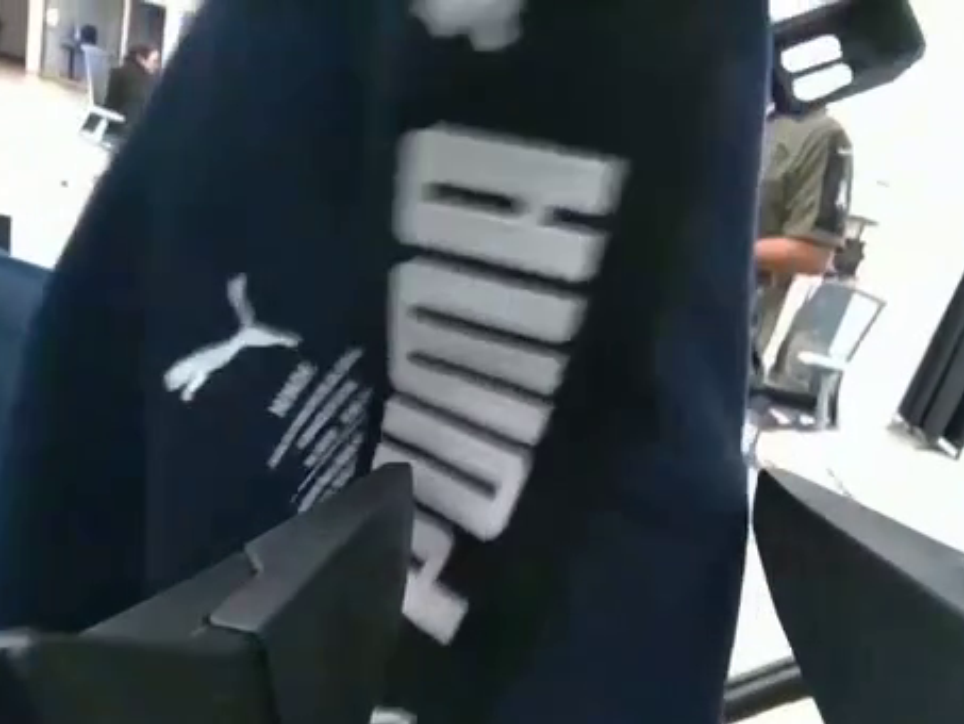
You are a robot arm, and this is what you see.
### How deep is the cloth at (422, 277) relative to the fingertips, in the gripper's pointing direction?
approx. 19 mm

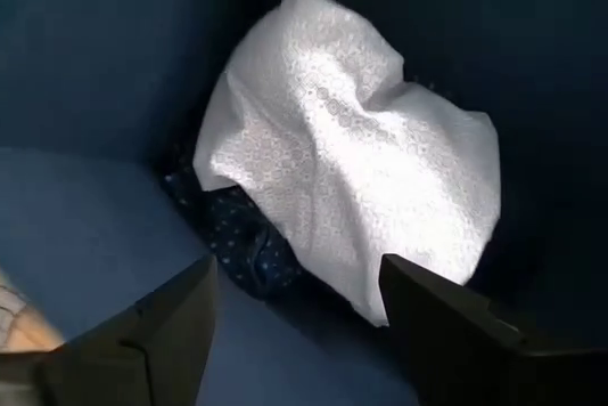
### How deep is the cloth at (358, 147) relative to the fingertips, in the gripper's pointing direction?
approx. 144 mm

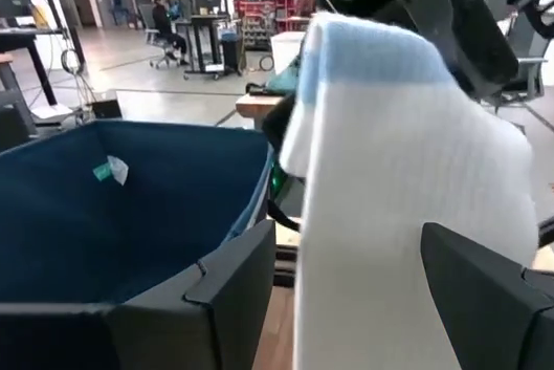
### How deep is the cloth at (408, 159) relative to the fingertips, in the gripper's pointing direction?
approx. 8 mm

